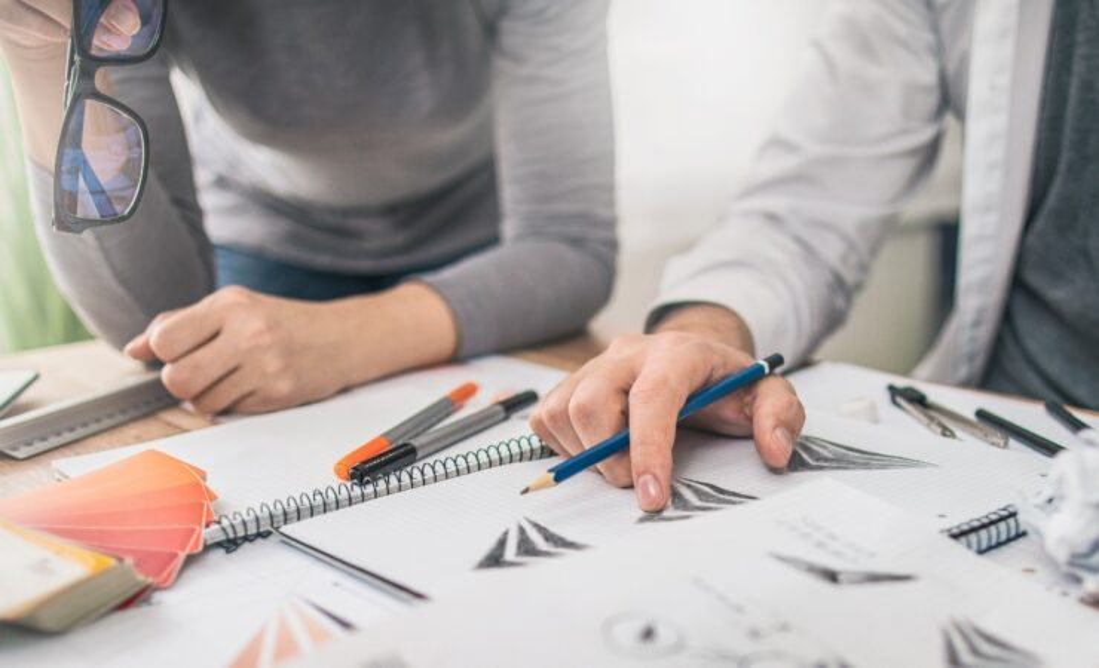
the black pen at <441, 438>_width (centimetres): 1.1
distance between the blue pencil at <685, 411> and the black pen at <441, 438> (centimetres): 14.2
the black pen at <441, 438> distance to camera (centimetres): 75.4
